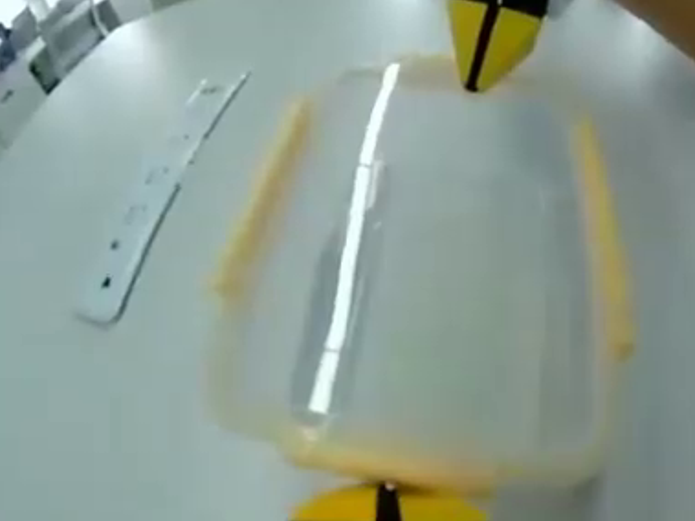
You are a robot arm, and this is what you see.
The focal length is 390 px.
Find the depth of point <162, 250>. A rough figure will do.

0.26 metres

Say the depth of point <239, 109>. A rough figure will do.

0.34 metres

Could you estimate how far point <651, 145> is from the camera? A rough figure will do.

0.24 metres

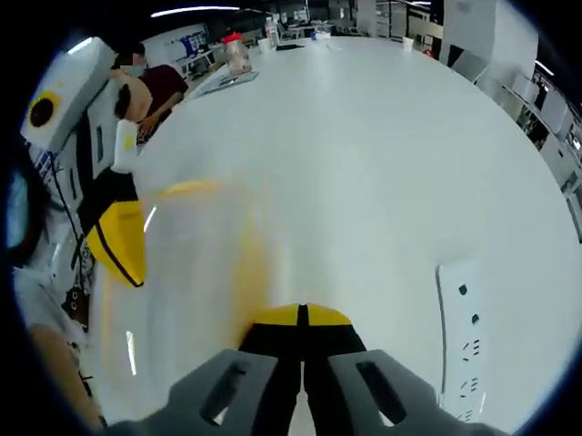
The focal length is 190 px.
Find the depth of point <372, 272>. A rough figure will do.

0.15 metres

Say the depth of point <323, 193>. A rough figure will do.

0.20 metres

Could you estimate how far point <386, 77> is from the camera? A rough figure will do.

0.36 metres

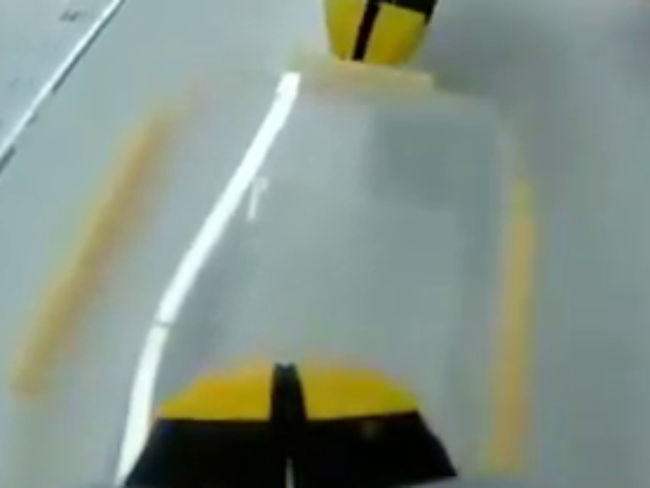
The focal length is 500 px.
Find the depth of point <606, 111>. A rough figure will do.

0.29 metres

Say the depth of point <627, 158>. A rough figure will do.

0.27 metres

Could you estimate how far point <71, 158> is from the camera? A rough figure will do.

0.26 metres

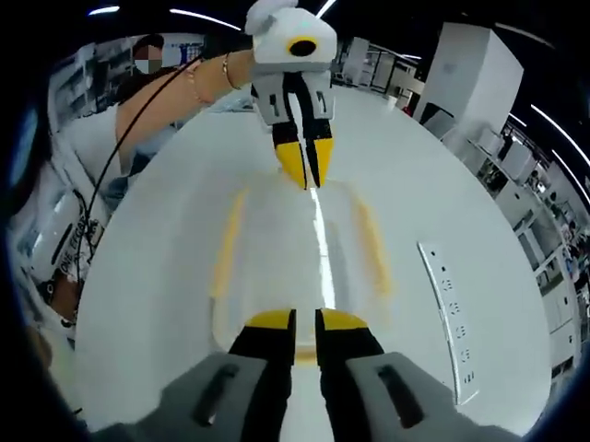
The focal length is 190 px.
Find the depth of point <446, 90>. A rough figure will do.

1.73 metres

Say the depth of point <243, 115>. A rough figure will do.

0.56 metres

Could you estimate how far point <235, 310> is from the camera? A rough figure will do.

0.19 metres

